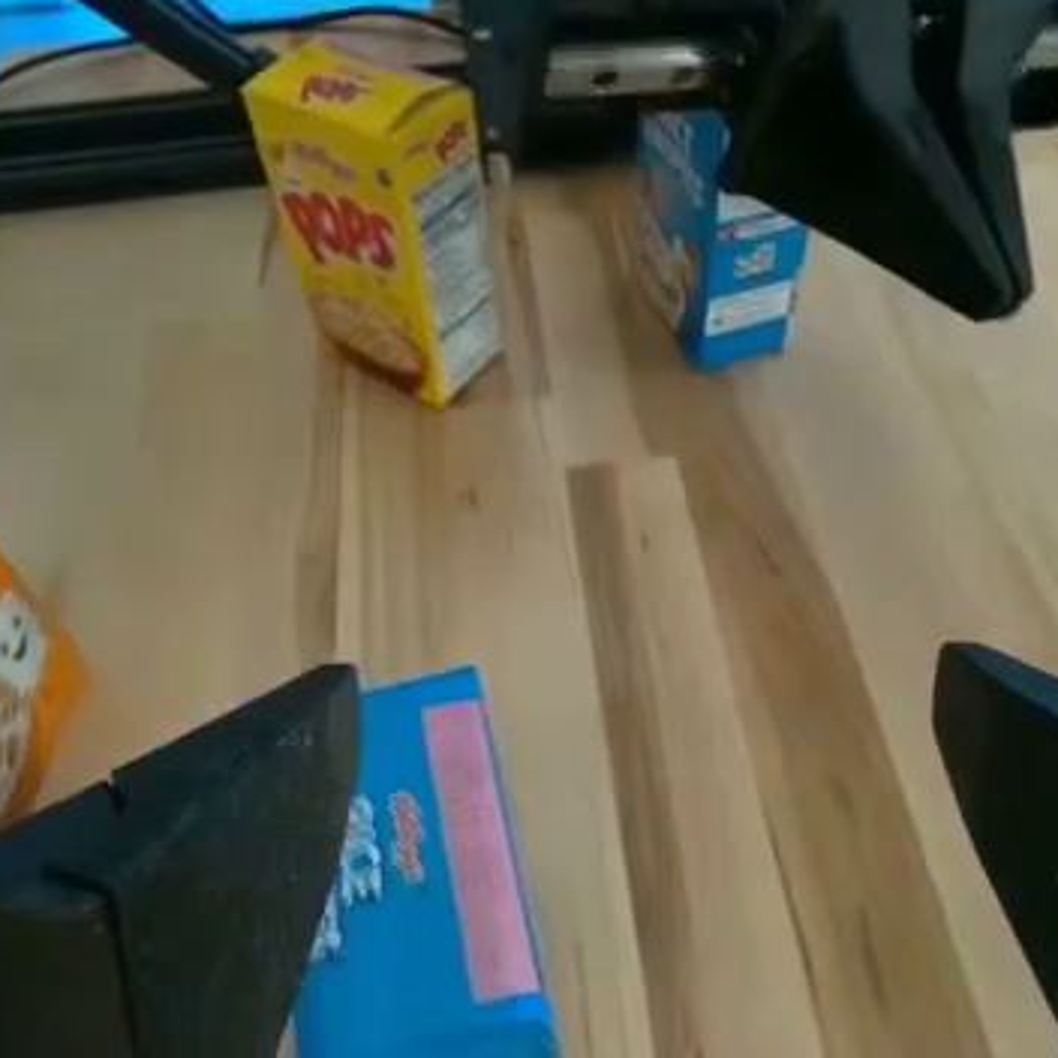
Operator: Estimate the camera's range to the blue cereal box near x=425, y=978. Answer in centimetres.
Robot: Approx. 15.7 cm.
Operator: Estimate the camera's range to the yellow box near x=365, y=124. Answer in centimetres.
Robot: Approx. 31.9 cm.
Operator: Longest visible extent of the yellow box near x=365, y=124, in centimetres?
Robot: Approx. 13.4 cm.
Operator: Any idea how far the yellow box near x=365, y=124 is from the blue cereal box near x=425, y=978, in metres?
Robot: Approx. 0.263 m.
